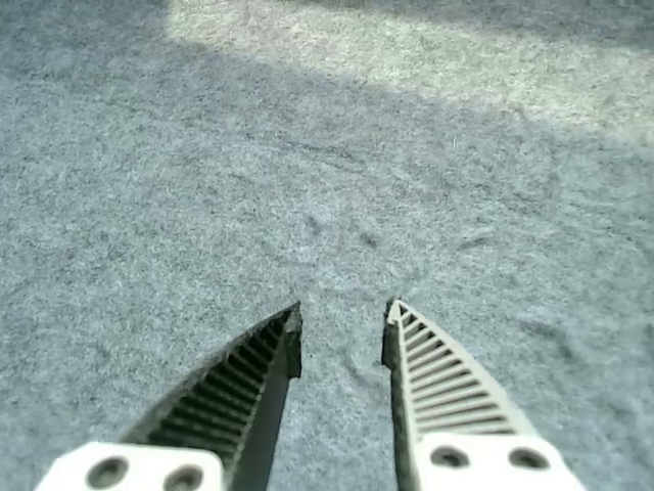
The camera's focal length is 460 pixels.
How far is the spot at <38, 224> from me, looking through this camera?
From the lens, the spot at <38, 224> is about 23.6 centimeters away.
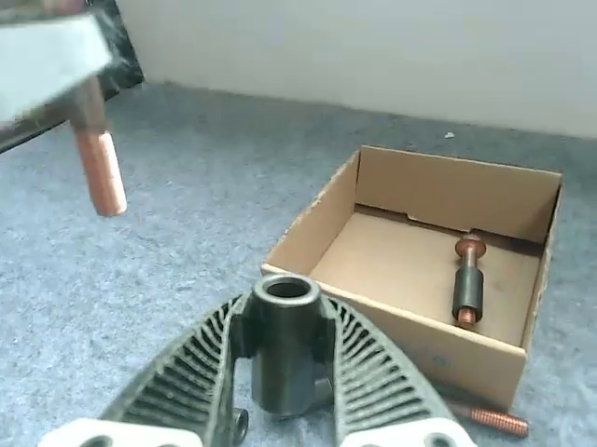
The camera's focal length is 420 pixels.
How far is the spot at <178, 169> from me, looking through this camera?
From the lens, the spot at <178, 169> is about 48.1 centimeters away.
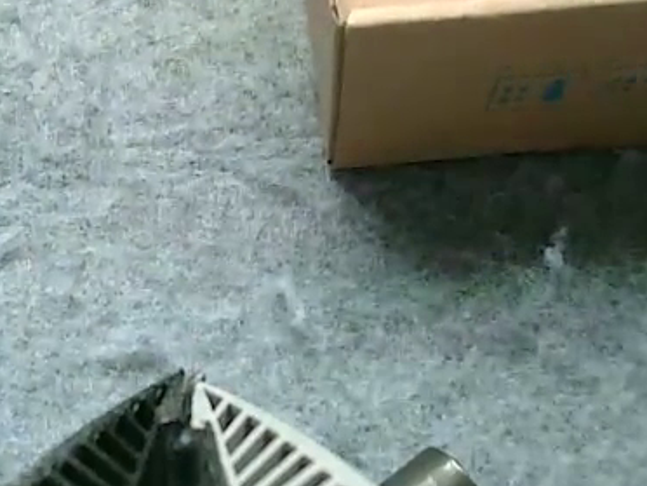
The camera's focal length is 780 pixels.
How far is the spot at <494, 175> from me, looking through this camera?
From the lens, the spot at <494, 175> is about 19.4 centimeters away.
